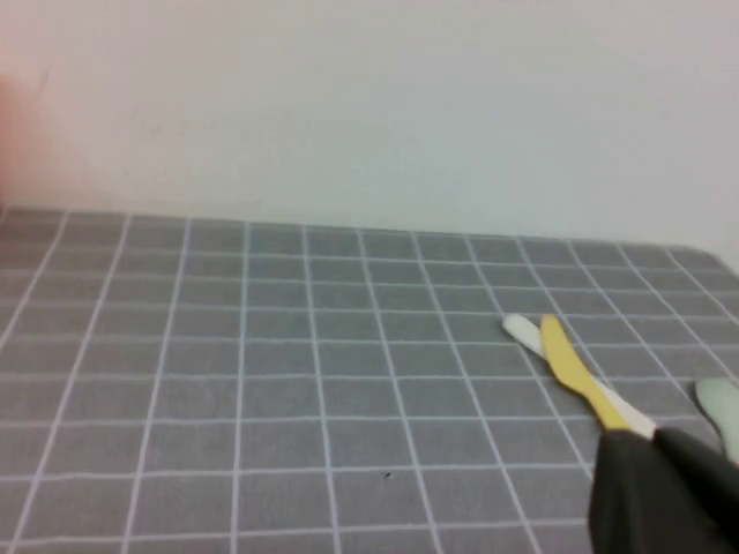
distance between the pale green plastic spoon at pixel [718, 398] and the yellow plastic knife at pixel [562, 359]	10.4 cm
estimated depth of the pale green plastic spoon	47.8 cm
